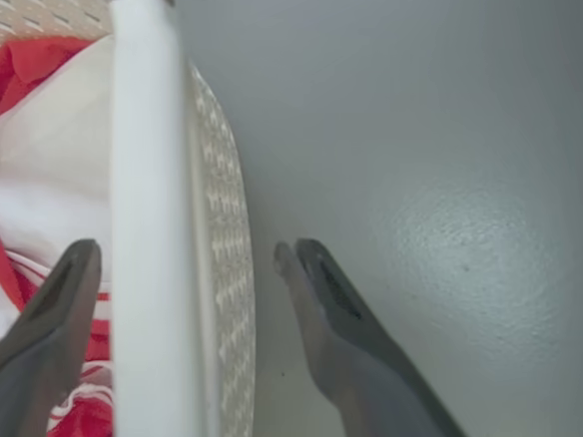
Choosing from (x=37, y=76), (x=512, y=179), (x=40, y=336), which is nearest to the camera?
(x=40, y=336)

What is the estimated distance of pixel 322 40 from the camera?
0.725 feet

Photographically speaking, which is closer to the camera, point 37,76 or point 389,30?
point 37,76

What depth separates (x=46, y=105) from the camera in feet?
0.516

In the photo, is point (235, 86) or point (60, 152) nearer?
point (60, 152)

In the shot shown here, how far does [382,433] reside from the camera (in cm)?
7.1

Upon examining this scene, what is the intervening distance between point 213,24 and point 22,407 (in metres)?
0.197

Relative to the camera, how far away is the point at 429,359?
22.2 centimetres

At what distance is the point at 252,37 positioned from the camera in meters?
0.222

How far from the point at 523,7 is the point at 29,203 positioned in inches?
8.24

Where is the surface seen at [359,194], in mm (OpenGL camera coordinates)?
(29, 11, -222)

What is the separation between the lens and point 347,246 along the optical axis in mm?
222

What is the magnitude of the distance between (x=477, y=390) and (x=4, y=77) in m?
0.228

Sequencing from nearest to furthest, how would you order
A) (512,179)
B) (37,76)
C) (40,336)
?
(40,336), (37,76), (512,179)

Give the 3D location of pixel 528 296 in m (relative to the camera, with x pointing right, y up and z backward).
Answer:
(0.093, -0.031, -0.220)

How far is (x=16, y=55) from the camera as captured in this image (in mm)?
157

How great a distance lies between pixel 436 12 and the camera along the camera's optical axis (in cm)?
21.9

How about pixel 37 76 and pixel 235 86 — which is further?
pixel 235 86

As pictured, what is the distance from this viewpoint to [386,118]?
221 millimetres

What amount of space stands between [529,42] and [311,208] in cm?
10.8

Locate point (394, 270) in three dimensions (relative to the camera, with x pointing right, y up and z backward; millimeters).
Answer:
(43, -22, -223)

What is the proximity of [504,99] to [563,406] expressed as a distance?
0.126m

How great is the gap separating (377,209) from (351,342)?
0.476ft
